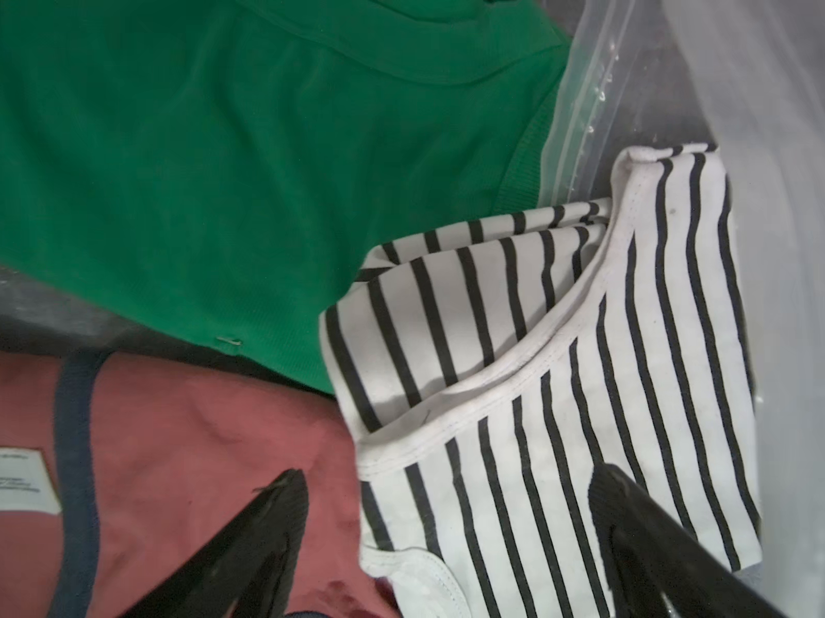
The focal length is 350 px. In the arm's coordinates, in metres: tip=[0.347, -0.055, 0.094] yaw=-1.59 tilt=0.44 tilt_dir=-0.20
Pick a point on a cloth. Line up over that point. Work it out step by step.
Cloth: pixel (534, 348)
Going straight down, the gripper lands at: (439, 426)
Offset right in the image ≈ 0.043 m
Offset up in the image ≈ 0.028 m
Image right, in the arm's axes = (cos(yaw), sin(yaw)) = (cos(-1.59), sin(-1.59)) = (-0.019, -1.000)
Image up, in the arm's axes = (-sin(yaw), cos(yaw)) = (1.000, -0.019)
Move = offset right · image right + offset up · image up = 0.043 · (-0.019, -1.000) + 0.028 · (1.000, -0.019) = (0.027, -0.044) m
New position = tip + move = (0.347, -0.055) + (0.027, -0.044) = (0.374, -0.099) m
Length of the move = √(0.027² + (-0.044)²) = 0.052 m
Lined up already (within 0.02 m)? 0.052 ≥ 0.02, so no
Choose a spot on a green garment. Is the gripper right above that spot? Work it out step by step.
Green garment: pixel (197, 149)
Going straight down, the gripper lands at: (439, 426)
Offset right in the image ≈ -0.107 m
Offset up in the image ≈ 0.113 m
Image right, in the arm's axes = (cos(yaw), sin(yaw)) = (cos(-1.59), sin(-1.59)) = (-0.019, -1.000)
Image up, in the arm's axes = (-sin(yaw), cos(yaw)) = (1.000, -0.019)
Move = offset right · image right + offset up · image up = -0.107 · (-0.019, -1.000) + 0.113 · (1.000, -0.019) = (0.115, 0.105) m
New position = tip + move = (0.347, -0.055) + (0.115, 0.105) = (0.462, 0.050) m
Length of the move = √(0.115² + 0.105²) = 0.156 m
Lined up (within 0.02 m)? 0.156 ≥ 0.02, so no
